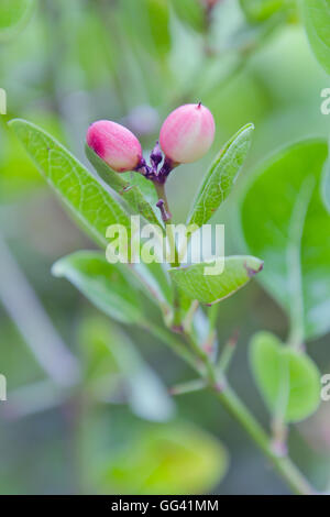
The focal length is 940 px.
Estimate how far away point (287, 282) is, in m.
0.363
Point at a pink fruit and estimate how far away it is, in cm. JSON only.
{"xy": [114, 145], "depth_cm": 25.4}
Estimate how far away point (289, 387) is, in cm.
34.0
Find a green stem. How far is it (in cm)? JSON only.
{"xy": [223, 386], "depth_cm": 30.3}
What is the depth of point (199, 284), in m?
0.260
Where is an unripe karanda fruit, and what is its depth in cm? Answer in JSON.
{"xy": [187, 133], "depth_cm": 25.2}
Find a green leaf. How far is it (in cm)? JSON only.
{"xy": [72, 182], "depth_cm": 27.3}
